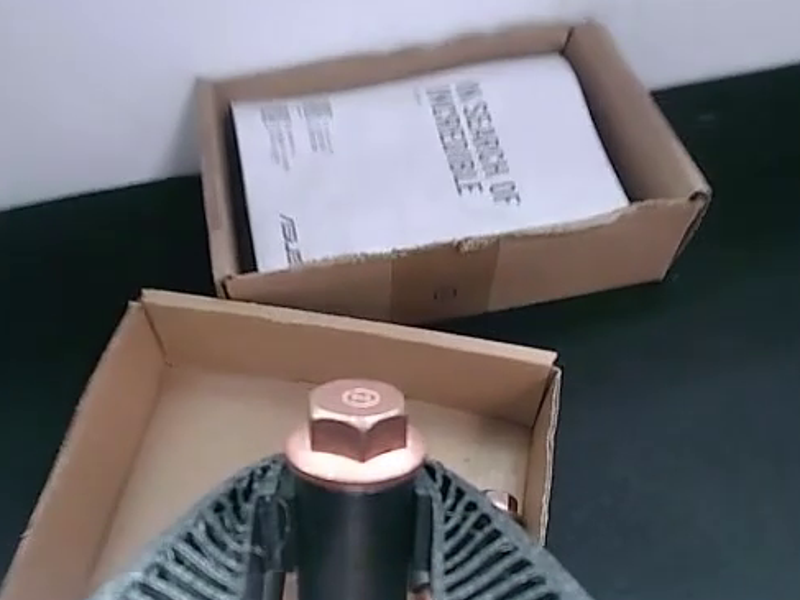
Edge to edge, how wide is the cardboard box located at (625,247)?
12.4 centimeters
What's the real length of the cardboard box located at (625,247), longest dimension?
18.7 centimeters
